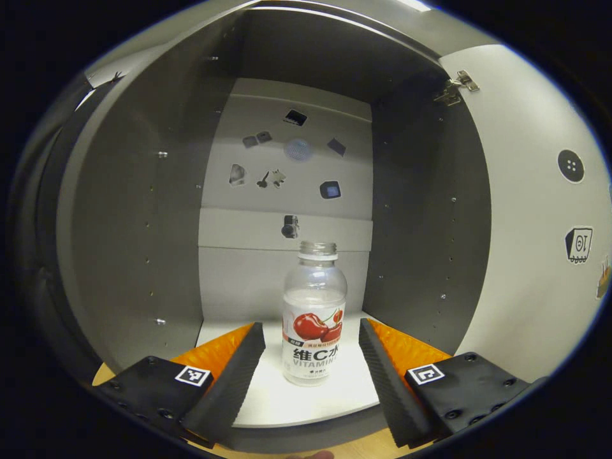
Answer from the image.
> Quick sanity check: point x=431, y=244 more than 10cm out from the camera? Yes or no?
yes
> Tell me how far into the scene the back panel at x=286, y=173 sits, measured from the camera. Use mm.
approximately 393mm
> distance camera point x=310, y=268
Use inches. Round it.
approximately 7in
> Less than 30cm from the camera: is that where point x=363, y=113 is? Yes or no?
no
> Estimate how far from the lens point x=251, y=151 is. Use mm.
approximately 374mm
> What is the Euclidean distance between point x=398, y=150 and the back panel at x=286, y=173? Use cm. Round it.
approximately 24cm
